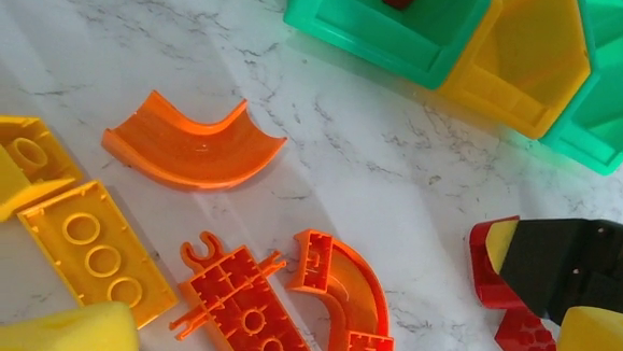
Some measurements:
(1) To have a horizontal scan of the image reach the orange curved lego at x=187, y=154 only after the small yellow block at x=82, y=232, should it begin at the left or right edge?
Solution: Left
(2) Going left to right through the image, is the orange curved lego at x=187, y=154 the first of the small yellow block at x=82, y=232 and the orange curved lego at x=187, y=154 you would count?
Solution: No
